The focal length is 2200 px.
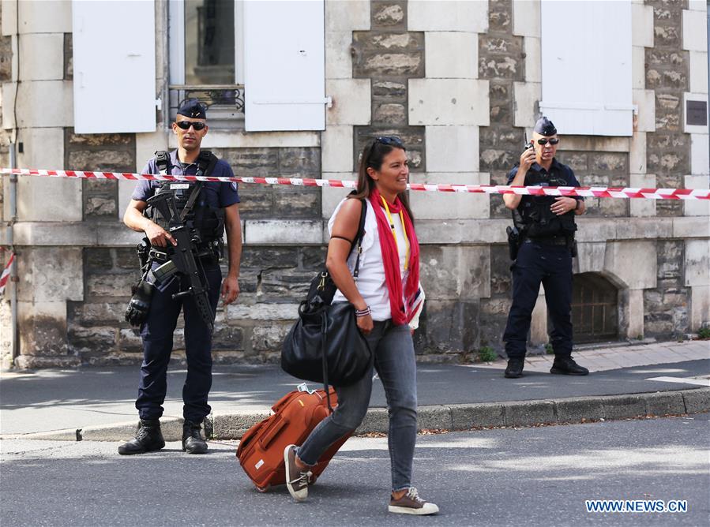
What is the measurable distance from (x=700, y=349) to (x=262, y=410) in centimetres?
731

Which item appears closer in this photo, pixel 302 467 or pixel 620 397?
pixel 302 467

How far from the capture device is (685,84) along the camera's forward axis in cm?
2242

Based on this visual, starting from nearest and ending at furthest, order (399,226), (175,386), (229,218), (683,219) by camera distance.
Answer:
(399,226)
(229,218)
(175,386)
(683,219)

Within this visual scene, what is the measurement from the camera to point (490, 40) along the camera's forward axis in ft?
65.8

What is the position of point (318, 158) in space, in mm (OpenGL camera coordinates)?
(-326, 947, -19766)

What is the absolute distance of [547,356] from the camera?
20.3 meters

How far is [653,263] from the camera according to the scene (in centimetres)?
2203

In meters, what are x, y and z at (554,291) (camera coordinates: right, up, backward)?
(1.60, -0.23, -17.73)

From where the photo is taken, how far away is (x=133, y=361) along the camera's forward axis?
65.3ft

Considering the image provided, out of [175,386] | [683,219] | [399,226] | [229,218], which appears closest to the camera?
[399,226]

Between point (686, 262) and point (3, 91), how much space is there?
718 cm

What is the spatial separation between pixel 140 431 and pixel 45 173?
387 centimetres

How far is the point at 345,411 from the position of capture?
1032cm

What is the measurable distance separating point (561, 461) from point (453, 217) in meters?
7.76

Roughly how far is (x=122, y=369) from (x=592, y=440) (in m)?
6.97

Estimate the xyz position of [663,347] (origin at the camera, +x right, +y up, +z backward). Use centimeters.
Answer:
(298, -81, -2122)

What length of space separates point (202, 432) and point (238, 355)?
555 centimetres

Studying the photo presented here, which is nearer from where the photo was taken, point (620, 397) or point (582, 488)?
point (582, 488)

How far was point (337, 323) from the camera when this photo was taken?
10047 mm

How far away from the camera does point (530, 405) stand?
589 inches

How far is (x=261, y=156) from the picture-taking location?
64.5 feet

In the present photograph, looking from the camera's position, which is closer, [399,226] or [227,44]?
[399,226]
